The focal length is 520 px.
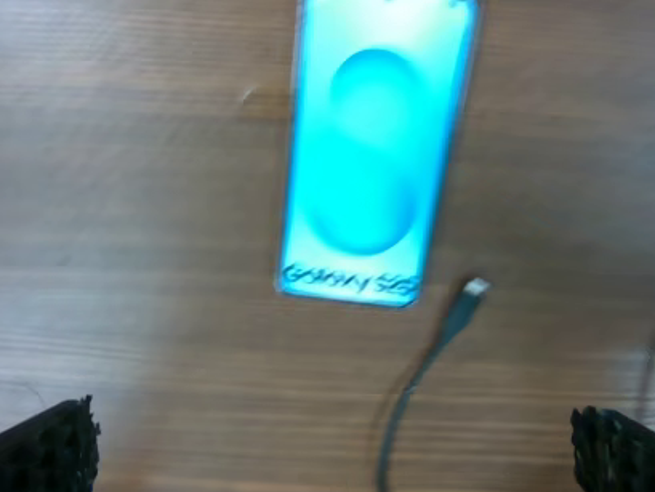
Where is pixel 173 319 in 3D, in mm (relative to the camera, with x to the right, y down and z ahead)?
(-80, 39, 276)

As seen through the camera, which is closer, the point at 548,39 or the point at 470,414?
the point at 548,39

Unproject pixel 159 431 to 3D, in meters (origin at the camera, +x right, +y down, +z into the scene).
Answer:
(-0.098, 0.108, 0.305)

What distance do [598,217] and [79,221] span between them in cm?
25.3

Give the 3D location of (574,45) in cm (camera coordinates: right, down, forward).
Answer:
(10.7, -8.7, 22.0)

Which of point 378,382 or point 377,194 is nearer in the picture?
point 377,194

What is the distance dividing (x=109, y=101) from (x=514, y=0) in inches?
7.11

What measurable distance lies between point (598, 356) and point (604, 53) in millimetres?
159

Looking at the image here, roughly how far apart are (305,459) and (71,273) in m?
0.17

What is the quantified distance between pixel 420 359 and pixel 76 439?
21.4 cm

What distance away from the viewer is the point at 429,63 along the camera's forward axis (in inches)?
8.54

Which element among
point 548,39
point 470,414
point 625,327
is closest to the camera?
point 548,39

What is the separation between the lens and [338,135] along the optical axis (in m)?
0.23

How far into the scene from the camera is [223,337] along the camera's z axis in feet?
0.92

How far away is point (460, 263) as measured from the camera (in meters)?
0.26

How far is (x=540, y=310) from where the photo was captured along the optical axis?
0.27 m

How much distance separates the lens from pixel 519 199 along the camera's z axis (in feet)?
0.81

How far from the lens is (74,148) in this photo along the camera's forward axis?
0.794 ft

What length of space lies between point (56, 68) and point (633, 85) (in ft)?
0.83

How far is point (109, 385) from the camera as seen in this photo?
0.961ft

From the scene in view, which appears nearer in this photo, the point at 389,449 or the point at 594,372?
the point at 594,372

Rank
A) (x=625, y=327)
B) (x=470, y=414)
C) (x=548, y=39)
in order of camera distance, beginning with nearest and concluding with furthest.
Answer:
(x=548, y=39), (x=625, y=327), (x=470, y=414)

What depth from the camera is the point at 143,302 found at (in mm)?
272
